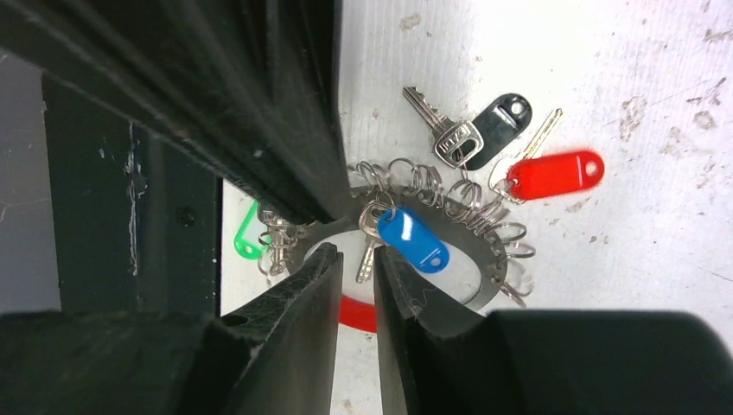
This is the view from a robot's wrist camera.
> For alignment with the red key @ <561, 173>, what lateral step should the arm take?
Taken left-right from the claw, the red key @ <561, 173> is located 107 mm right.
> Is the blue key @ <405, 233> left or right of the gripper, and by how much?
Taken left-right from the claw, the blue key @ <405, 233> is located 28 mm right.
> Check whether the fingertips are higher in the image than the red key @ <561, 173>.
No.
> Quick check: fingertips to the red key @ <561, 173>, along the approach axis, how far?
Only counting the approach direction, the red key @ <561, 173> is forward of the fingertip plane by 57 mm.
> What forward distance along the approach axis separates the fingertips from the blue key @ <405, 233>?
Only counting the approach direction, the blue key @ <405, 233> is forward of the fingertip plane by 47 mm.
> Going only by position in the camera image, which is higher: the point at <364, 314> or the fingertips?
In the camera image, the fingertips appear higher than the point at <364, 314>.
